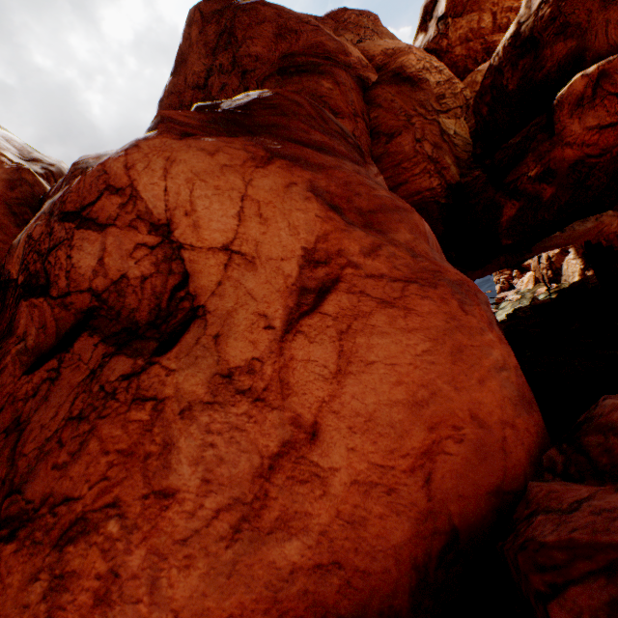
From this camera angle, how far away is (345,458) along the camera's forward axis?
586 centimetres

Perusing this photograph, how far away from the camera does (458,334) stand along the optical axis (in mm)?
7625

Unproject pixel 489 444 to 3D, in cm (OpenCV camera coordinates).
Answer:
(402, 303, 689)

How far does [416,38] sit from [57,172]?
3571 cm

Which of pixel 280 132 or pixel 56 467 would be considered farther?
pixel 280 132

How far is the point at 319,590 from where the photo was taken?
17.2 feet

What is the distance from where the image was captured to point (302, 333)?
6711 mm

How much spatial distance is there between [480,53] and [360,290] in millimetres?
34114

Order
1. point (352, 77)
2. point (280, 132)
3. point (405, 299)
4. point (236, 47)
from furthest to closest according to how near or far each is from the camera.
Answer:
point (236, 47), point (352, 77), point (280, 132), point (405, 299)

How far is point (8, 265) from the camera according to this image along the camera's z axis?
30.3 feet

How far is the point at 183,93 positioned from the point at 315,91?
598 inches

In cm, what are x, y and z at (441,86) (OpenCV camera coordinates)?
(1005, -1685, 2339)

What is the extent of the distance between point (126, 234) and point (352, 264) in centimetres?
577

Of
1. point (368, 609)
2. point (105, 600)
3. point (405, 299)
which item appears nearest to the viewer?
point (105, 600)

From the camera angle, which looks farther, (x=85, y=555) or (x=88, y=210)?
(x=88, y=210)

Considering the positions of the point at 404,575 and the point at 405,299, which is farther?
the point at 405,299

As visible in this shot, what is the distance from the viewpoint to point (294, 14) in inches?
919

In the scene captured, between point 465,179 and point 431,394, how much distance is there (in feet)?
57.6

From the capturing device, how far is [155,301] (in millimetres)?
7531

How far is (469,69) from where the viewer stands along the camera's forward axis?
1158 inches

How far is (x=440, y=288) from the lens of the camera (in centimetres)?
818

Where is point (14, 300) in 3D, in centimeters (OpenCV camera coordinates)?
(-826, -23, 868)

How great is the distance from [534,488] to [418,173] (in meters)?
18.9
